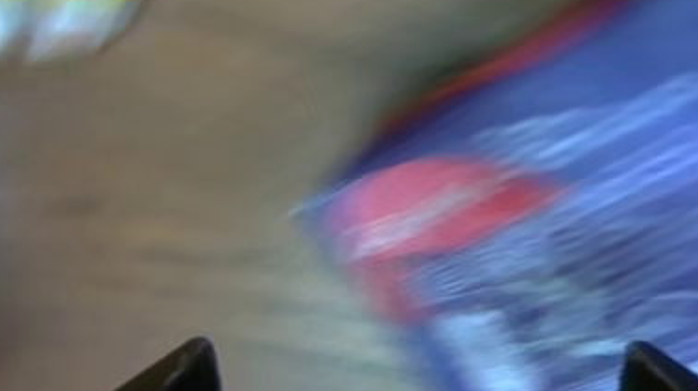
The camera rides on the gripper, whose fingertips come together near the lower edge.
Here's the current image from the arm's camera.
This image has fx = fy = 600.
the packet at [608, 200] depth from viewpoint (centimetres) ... 14
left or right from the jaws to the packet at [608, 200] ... right
